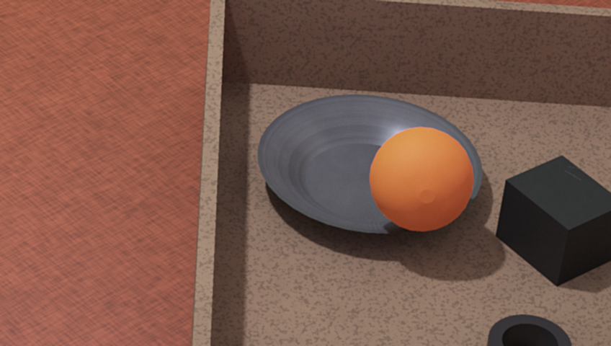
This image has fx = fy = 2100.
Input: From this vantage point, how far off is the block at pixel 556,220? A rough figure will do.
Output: Approx. 4ft
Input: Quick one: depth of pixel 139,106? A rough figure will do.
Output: Approx. 4ft
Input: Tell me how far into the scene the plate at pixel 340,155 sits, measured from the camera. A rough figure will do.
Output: Approx. 4ft
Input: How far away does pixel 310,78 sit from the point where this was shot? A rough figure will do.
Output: Approx. 5ft
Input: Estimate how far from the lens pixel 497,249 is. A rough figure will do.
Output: Approx. 4ft
